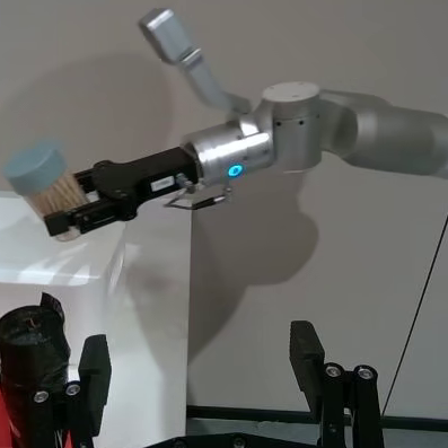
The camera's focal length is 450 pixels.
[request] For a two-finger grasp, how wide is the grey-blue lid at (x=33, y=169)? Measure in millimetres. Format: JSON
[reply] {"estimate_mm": 48}
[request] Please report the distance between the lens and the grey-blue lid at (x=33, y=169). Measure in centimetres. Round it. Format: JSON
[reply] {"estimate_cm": 36}
